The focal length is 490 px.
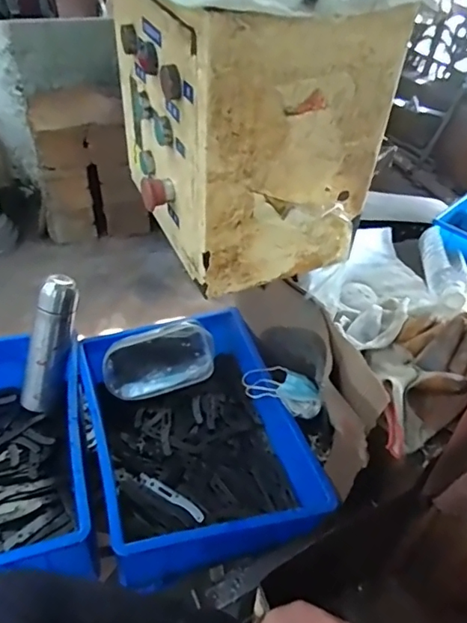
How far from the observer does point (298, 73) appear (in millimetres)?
421

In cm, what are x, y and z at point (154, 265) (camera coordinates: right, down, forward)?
(-34.6, -20.1, 215.3)

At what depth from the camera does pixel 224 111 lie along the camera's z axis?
41.3cm

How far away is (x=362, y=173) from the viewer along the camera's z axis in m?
0.53

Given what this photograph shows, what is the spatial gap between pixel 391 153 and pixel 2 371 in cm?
231.9

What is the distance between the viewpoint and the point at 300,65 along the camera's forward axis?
1.371 ft

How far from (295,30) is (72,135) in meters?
1.78

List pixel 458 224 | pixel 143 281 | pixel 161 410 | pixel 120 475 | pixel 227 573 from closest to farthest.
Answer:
pixel 227 573, pixel 120 475, pixel 161 410, pixel 458 224, pixel 143 281

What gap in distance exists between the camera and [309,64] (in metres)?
0.42

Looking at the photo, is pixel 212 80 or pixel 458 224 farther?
pixel 458 224

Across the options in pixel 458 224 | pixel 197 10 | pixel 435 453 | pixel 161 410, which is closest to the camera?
pixel 197 10

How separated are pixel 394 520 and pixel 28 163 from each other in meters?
2.27

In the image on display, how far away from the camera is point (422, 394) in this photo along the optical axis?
596 millimetres

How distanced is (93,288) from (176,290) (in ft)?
1.22

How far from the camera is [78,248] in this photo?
225.3cm

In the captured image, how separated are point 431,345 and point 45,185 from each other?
1887mm

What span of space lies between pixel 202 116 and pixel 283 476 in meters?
0.58

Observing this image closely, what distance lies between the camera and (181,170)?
515mm

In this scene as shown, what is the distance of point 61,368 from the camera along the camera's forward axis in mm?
849

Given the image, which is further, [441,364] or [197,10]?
[441,364]

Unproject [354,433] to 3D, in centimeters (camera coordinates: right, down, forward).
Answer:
(14.8, 15.0, 60.1)

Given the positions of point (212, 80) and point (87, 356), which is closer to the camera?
point (212, 80)

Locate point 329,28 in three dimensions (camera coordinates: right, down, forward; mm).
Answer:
(79, -233, 405)
